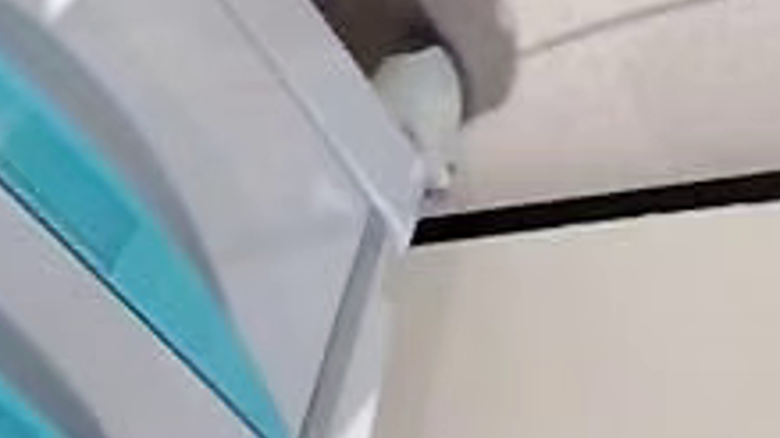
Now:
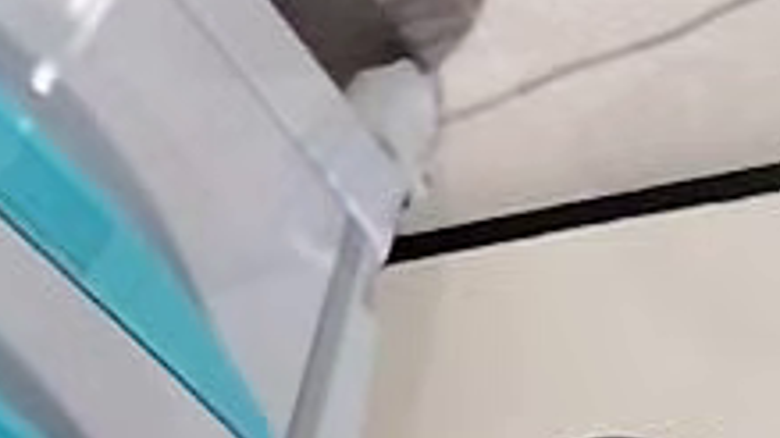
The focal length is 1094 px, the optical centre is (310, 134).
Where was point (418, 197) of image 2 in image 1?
[442, 185]
